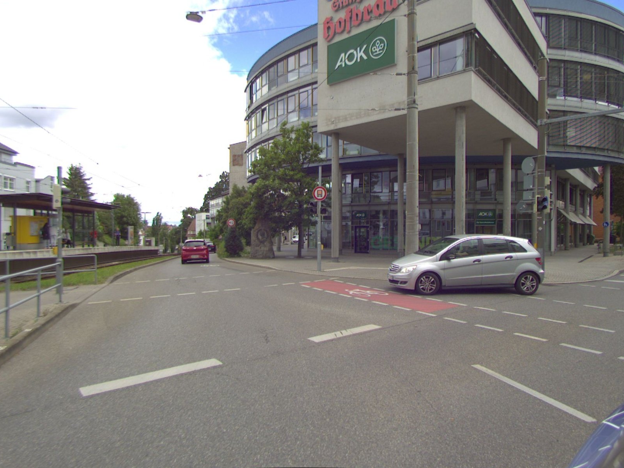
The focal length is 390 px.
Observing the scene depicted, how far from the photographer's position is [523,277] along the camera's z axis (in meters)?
10.6

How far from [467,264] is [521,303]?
181 cm

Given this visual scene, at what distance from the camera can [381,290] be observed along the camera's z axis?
1093cm

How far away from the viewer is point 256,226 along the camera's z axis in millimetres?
26077

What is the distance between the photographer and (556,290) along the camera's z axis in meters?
11.0

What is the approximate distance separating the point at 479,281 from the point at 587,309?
2651mm

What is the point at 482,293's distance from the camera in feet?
34.0

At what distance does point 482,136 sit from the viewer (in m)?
22.7

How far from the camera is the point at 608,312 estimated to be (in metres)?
7.84

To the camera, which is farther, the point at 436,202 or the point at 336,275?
the point at 436,202

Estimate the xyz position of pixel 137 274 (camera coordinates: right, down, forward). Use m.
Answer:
(-7.02, 1.58, 15.47)

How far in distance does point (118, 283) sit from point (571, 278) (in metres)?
15.4

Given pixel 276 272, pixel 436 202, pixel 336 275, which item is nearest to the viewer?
pixel 336 275

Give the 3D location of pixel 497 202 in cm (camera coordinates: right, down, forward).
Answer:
(1421, -232, 2998)

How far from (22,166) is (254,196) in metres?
37.2

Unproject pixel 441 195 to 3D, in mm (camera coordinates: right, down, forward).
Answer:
(10067, -2865, 30325)

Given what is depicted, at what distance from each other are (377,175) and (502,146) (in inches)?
509

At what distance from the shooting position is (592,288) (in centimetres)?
1153

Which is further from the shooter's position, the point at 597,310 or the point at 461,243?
the point at 461,243

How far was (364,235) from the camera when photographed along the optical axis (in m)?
32.4

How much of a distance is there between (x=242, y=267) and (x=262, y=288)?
7.25 m

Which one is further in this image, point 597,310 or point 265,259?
point 265,259

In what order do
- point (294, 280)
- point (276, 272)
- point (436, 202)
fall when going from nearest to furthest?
point (294, 280) < point (276, 272) < point (436, 202)
